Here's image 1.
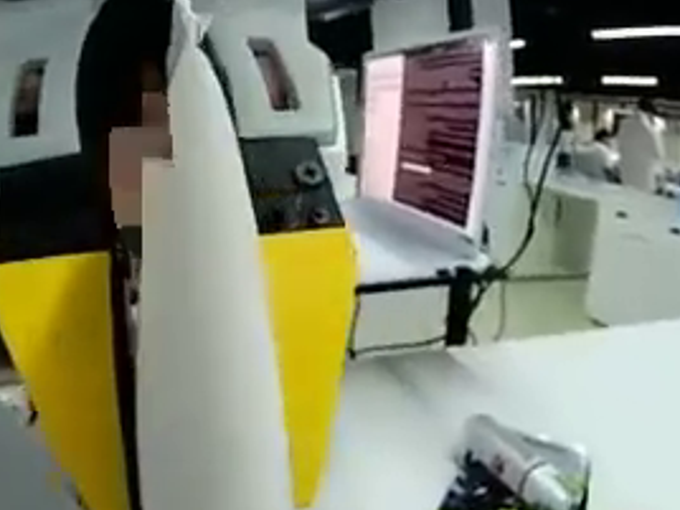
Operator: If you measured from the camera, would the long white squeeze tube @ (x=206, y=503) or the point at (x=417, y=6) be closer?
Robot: long white squeeze tube @ (x=206, y=503)
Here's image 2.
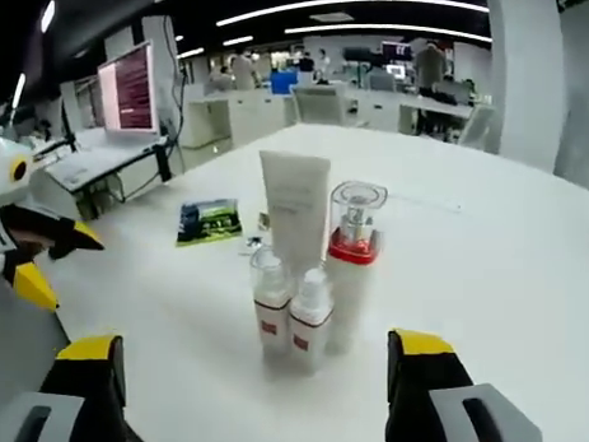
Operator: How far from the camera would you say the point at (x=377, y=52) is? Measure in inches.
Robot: 173.6
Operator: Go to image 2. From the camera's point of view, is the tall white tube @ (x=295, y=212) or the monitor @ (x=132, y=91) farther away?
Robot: monitor
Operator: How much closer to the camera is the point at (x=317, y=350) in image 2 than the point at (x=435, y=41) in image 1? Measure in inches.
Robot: 15.9
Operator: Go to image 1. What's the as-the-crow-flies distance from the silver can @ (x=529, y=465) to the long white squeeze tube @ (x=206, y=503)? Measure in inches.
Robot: 14.5
